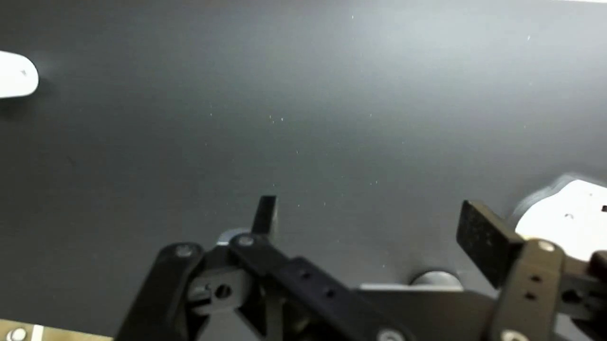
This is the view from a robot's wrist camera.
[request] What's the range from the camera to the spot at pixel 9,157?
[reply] Approximately 63.3 centimeters.
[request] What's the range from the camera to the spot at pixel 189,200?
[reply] Approximately 61.9 centimeters.
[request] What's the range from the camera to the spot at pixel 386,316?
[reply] Approximately 7.5 centimeters.
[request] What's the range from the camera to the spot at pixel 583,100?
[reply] Approximately 52.2 centimeters.
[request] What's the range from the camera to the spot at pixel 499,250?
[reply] Approximately 13.1 centimeters.
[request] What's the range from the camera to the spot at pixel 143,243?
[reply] Approximately 64.7 centimeters.
